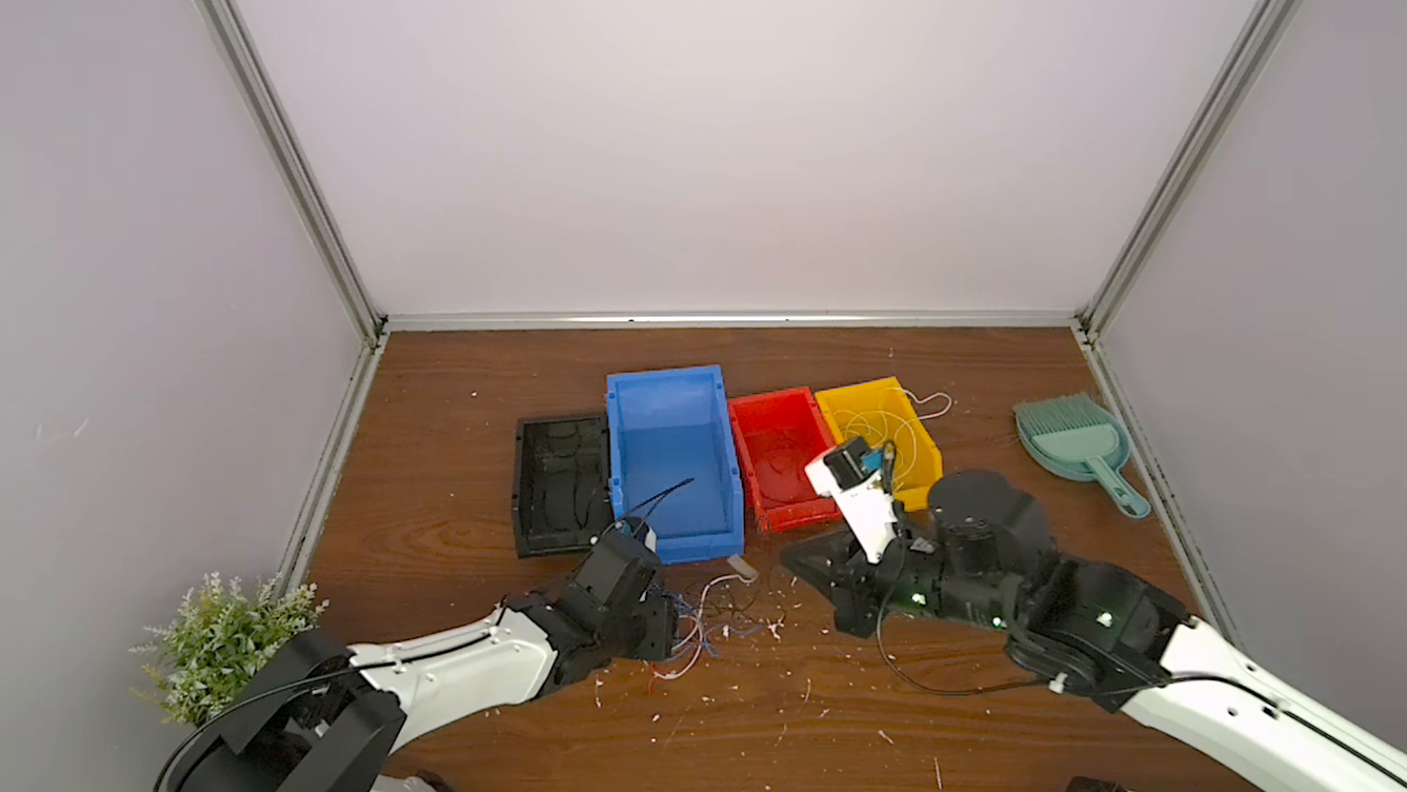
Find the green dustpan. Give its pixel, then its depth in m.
(1058, 432), 1.084 m
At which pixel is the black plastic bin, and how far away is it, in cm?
(563, 466), 106.7 cm
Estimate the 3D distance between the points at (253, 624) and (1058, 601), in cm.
72.5
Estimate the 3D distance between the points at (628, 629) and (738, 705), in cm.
18.2
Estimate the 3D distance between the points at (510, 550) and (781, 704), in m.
0.371
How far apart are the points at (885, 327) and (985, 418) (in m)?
0.219
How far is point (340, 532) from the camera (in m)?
1.009
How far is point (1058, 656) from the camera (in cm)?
48.8
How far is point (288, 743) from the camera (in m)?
0.483
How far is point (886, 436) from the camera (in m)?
1.082
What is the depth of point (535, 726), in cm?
84.4
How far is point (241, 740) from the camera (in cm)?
45.0
